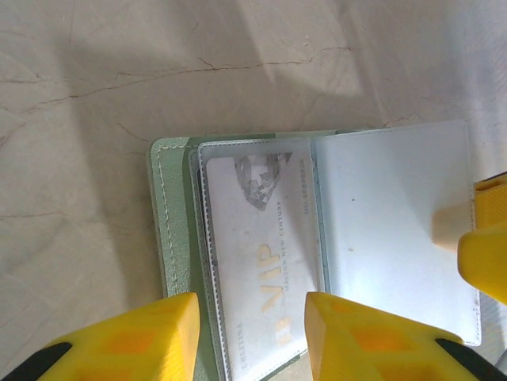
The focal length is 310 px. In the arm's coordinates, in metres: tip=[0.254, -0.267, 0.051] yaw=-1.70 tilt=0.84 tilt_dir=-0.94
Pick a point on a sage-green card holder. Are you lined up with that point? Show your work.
Sage-green card holder: at (170, 223)
Spot straight below the gripper: (212, 295)
Error right in the image ≈ -0.016 m
Error up in the image ≈ 0.026 m
Image right, in the arm's axes = (cos(yaw), sin(yaw)) = (cos(-1.70), sin(-1.70)) = (-0.129, -0.992)
Image up, in the arm's axes = (-sin(yaw), cos(yaw)) = (0.992, -0.129)
Move = error right × image right + error up × image up = -0.016 × (-0.129, -0.992) + 0.026 × (0.992, -0.129) = (0.028, 0.013) m
Goal = tip + move = (0.254, -0.267) + (0.028, 0.013) = (0.282, -0.254) m
Distance to move = √(0.028² + 0.013²) = 0.031 m
Lined up (within 0.02 m)? 0.031 ≥ 0.02, so no
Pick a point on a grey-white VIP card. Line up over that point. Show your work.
Grey-white VIP card: at (253, 239)
Spot straight below the gripper: (212, 295)
Error right in the image ≈ 0.019 m
Error up in the image ≈ 0.020 m
Image right, in the arm's axes = (cos(yaw), sin(yaw)) = (cos(-1.70), sin(-1.70)) = (-0.129, -0.992)
Image up, in the arm's axes = (-sin(yaw), cos(yaw)) = (0.992, -0.129)
Move = error right × image right + error up × image up = 0.019 × (-0.129, -0.992) + 0.020 × (0.992, -0.129) = (0.017, -0.021) m
Goal = tip + move = (0.254, -0.267) + (0.017, -0.021) = (0.271, -0.288) m
Distance to move = √(0.017² + (-0.021)²) = 0.027 m
Lined up to begin with (within 0.02 m)? 0.027 ≥ 0.02, so no
